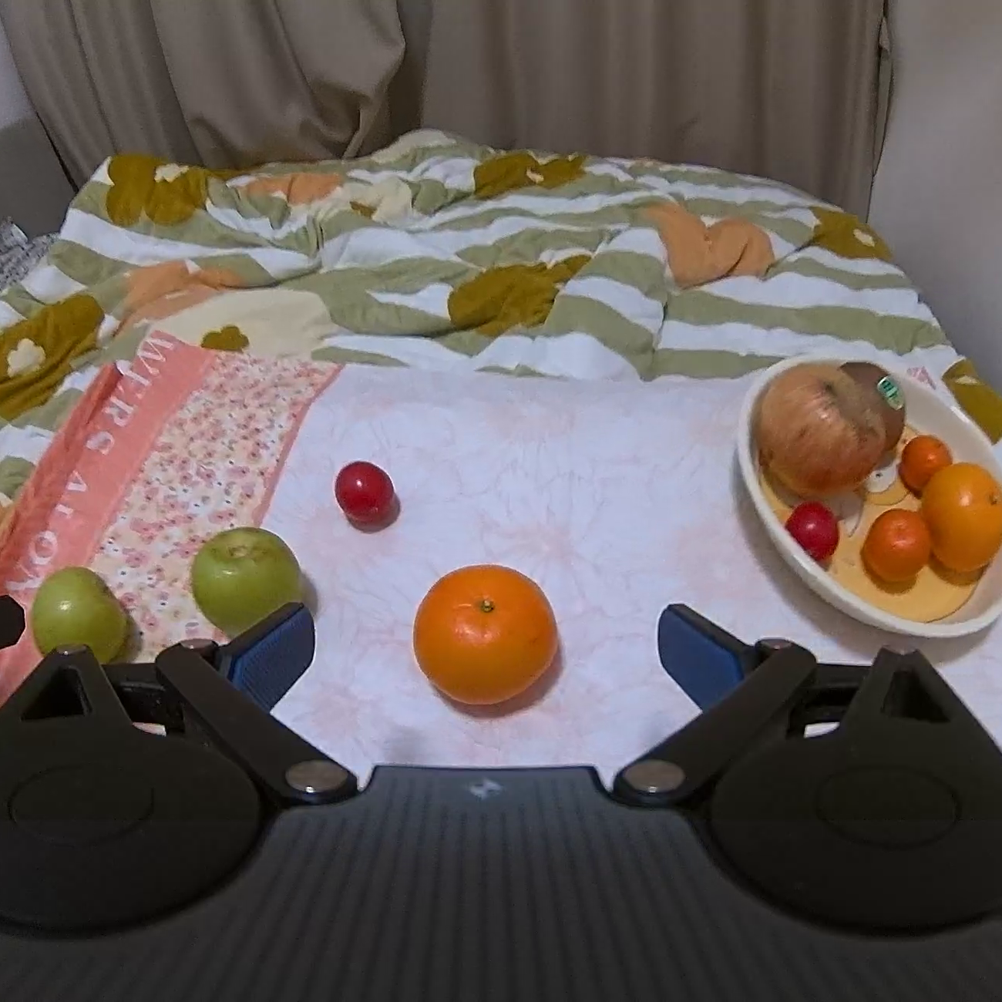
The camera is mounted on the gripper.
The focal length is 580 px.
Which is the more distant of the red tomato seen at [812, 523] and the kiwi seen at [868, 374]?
The kiwi, I'd say.
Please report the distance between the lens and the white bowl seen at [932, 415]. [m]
Approximately 0.295 metres.
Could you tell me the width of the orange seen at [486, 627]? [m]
I'd estimate 0.057 metres.
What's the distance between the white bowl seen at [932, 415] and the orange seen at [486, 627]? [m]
Close to 0.325 metres.
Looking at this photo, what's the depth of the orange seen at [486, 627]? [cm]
Its depth is about 21.2 centimetres.
